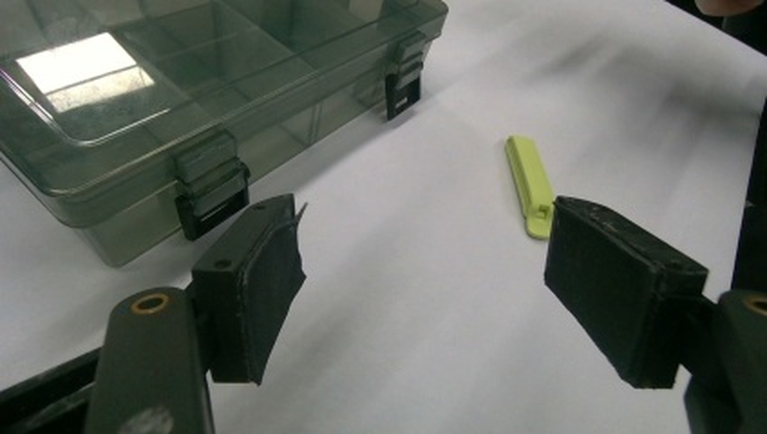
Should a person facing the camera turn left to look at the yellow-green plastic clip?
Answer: Yes
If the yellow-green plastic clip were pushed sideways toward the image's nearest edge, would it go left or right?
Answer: Right
